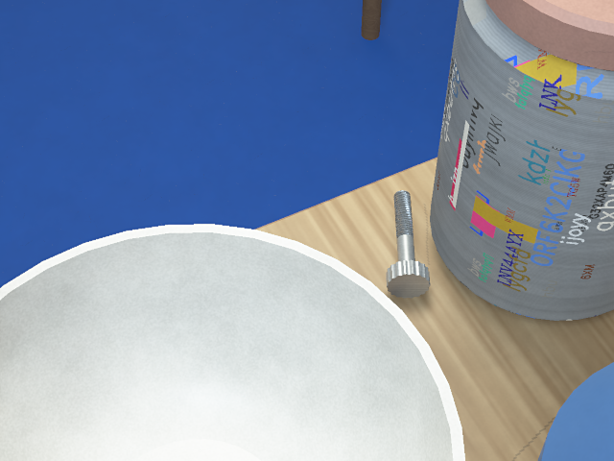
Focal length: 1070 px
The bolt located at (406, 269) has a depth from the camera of 13.8 inches.
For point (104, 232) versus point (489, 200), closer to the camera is point (489, 200).
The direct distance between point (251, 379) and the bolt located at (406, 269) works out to 2.5 inches.
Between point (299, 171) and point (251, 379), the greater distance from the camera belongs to point (299, 171).
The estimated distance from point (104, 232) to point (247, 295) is 43.4 inches.
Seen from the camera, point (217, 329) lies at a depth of 12.9 inches.
